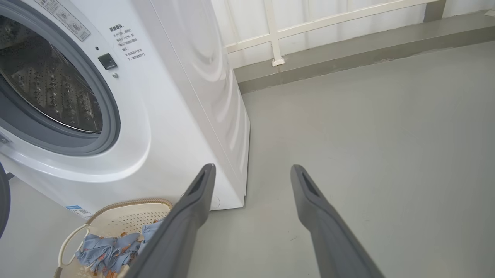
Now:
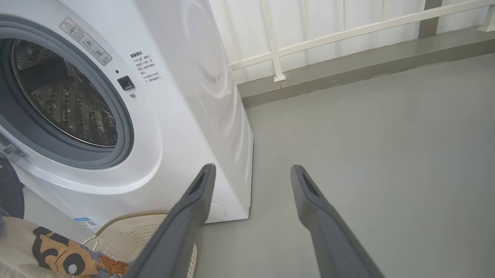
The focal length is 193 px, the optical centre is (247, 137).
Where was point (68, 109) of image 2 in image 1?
[54, 93]
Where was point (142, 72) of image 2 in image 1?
[124, 48]
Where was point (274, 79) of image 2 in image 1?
[273, 63]
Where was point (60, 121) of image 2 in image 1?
[46, 105]
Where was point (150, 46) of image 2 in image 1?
[133, 21]
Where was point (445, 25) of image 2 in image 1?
[452, 9]
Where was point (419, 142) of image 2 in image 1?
[420, 130]
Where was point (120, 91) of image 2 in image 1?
[102, 71]
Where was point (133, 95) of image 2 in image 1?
[116, 76]
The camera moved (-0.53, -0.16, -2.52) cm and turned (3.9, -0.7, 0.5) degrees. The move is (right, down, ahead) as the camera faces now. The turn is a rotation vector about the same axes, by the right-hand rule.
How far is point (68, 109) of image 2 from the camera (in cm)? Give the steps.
In image 1: (54, 93)
Lens distortion: too large to triangulate
Estimated depth ≈ 49.6 cm
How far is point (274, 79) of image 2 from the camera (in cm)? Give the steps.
In image 1: (273, 63)
Lens distortion: small
Corrected for the turn = (273, 63) rotated by (-3.9, 0.7, -0.5) degrees = (274, 77)
Parallax in y = 77 - 79 = -2 px, too small to triangulate
Estimated depth ≈ 110.7 cm
